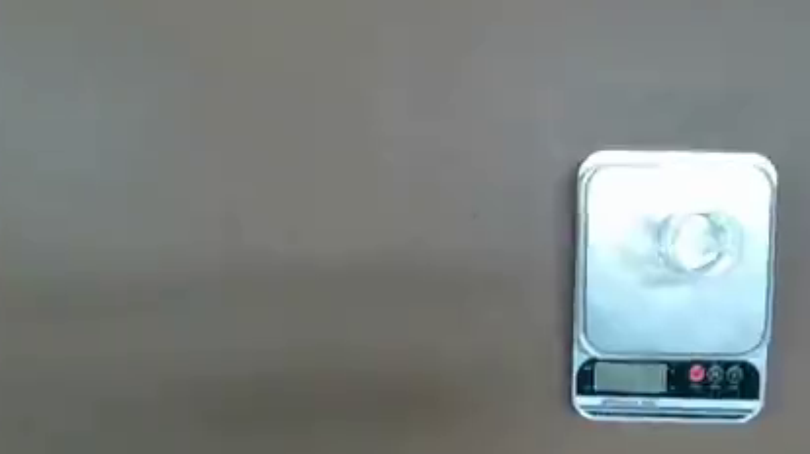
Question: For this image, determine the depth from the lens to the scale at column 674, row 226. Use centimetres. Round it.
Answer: 55 centimetres.

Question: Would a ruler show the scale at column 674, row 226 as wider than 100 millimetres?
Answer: yes

